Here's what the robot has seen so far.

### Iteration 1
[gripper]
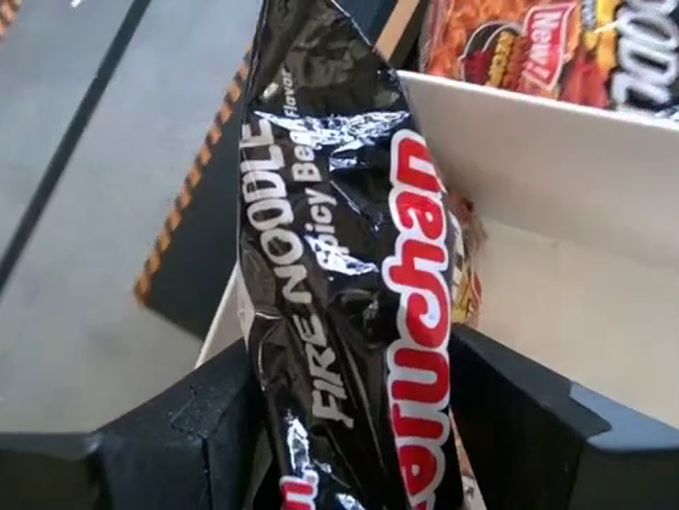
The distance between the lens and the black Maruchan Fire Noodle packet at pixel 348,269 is 7.6 cm.
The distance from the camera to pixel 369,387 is 7.4 cm.
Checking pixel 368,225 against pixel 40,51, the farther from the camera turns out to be pixel 40,51.

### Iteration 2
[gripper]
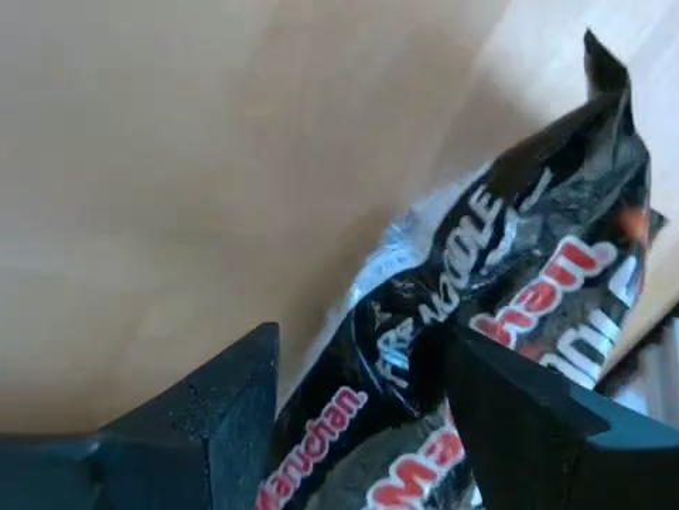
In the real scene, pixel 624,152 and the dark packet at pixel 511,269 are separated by 3.2 cm, point to point.

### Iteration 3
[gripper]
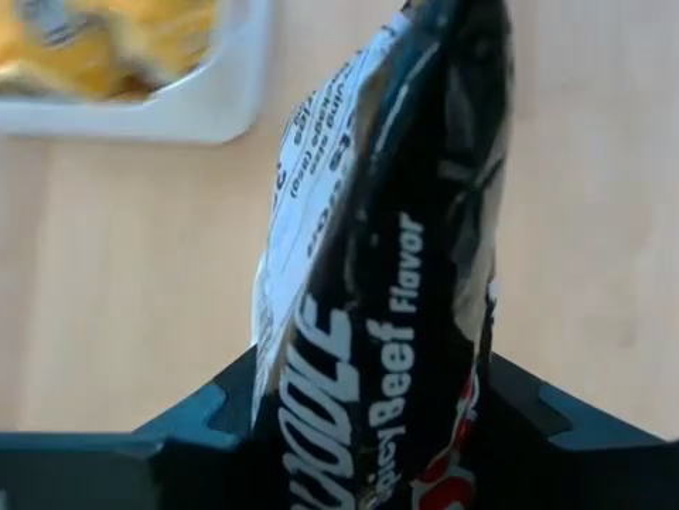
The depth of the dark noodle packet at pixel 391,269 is 5.4 cm.
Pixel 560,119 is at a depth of 25.0 cm.
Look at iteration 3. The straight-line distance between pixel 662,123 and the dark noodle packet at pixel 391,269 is 26.1 cm.
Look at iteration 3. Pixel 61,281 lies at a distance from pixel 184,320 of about 7.9 cm.
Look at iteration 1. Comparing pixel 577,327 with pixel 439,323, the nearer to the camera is pixel 439,323.
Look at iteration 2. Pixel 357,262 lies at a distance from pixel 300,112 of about 4.5 cm.
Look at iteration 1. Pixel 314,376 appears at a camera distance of 7.5 cm.
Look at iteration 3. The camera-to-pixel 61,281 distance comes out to 25.7 cm.
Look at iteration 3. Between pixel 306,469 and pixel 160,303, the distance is 21.1 cm.
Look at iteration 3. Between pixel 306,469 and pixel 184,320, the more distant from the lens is pixel 184,320.
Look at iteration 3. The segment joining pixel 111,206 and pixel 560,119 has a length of 25.6 cm.
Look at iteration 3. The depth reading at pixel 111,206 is 26.2 cm.
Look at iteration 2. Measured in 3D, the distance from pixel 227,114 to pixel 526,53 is 7.2 cm.
